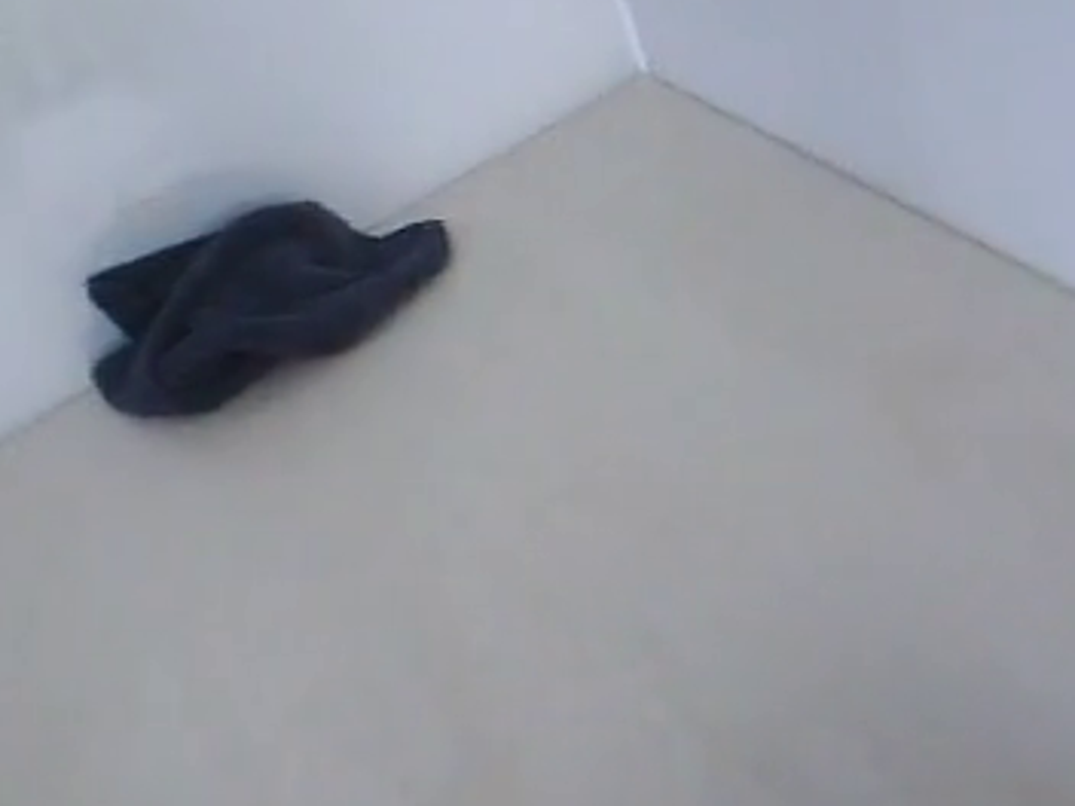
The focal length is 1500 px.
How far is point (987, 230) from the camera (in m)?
0.657
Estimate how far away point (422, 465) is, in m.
0.703
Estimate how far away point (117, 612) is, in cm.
70.0
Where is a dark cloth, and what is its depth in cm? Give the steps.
Pixel: (258, 303)
Edge pixels: (92, 367), (442, 222)
Apparent size = √((442 - 92)² + (367 - 222)²) = 379 px
Real size ≈ 21.4 cm
Distance from the camera = focal length × real size / apparent size = 1500 × 21.4 / 379 = 84.7 cm
